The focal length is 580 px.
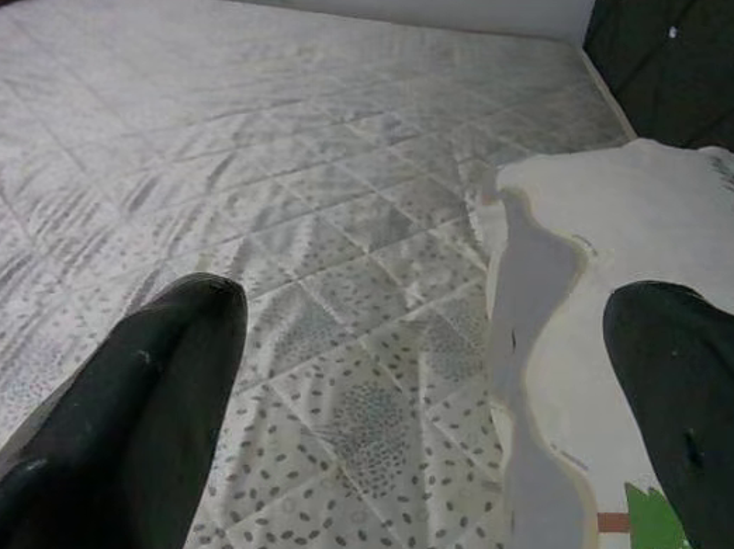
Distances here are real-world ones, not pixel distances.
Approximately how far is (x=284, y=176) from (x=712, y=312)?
71.5cm

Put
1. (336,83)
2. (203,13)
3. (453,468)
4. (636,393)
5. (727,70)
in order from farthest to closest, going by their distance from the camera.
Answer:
1. (203,13)
2. (336,83)
3. (727,70)
4. (453,468)
5. (636,393)

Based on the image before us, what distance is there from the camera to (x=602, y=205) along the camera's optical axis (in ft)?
1.552

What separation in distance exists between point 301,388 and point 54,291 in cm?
26.9

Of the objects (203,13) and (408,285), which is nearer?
(408,285)

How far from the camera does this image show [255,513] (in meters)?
0.417

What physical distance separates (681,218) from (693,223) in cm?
1.0

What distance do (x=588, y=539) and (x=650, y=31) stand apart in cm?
91.4

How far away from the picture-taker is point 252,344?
538 mm

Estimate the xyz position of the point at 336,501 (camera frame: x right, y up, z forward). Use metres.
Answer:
(-0.022, -0.170, 0.431)

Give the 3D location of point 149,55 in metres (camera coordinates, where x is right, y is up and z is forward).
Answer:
(-0.386, 0.391, 1.037)

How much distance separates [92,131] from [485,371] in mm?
642

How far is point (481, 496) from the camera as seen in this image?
0.445 metres

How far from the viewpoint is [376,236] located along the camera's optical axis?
681mm

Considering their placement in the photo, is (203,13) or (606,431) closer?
(606,431)

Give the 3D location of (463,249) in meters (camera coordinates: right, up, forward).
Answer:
(0.115, 0.030, 0.680)

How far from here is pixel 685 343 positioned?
0.077 m

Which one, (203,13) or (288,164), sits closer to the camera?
(288,164)

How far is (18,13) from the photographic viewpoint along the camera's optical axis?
3.747 ft

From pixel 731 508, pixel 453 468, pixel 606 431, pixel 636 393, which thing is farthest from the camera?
pixel 453 468

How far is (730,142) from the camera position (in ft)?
2.264

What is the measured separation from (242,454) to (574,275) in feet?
0.962

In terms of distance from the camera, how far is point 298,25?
4.020ft
